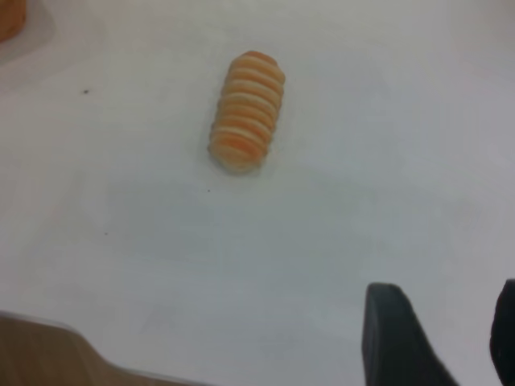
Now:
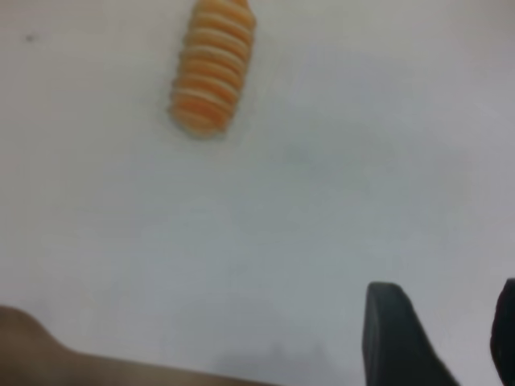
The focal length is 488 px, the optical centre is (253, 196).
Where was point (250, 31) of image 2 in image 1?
[281, 84]
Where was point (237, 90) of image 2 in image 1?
[270, 131]
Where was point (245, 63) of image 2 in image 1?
[276, 109]
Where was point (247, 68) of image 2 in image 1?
[278, 116]
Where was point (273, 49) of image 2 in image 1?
[300, 102]
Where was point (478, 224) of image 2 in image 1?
[504, 255]
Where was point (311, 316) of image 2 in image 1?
[348, 339]
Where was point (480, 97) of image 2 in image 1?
[493, 143]
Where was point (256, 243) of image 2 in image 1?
[290, 268]
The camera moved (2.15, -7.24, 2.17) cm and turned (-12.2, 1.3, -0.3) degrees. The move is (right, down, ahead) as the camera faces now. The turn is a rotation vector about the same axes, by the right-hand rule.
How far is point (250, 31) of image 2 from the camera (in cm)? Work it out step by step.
Same point in image 1: (281, 84)
Lens distortion: small
Corrected for the turn = (281, 84) rotated by (12.2, -1.3, 0.3) degrees = (272, -33)
Parallax in y = -33 - 31 = -64 px
Pixels from centre = -33 - 196 = -229 px
Depth = (focal length * move down - pixels from centre * move ahead) / parallax = (488 * (-7.24) - (-229) * 2.17) / (-64) = (-3533.12 - (-496.93)) / (-64) = -3036.19 / (-64) = 47.4 cm
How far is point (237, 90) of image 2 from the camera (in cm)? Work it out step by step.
Same point in image 1: (270, 131)
Lens distortion: small
Corrected for the turn = (270, 131) rotated by (12.2, -1.3, 0.3) degrees = (260, 21)
Parallax in y = 21 - 90 = -69 px
Pixels from centre = 21 - 196 = -175 px
Depth = (focal length * move down - pixels from centre * move ahead) / parallax = (488 * (-7.24) - (-175) * 2.17) / (-69) = (-3533.12 - (-379.75)) / (-69) = -3153.37 / (-69) = 45.7 cm
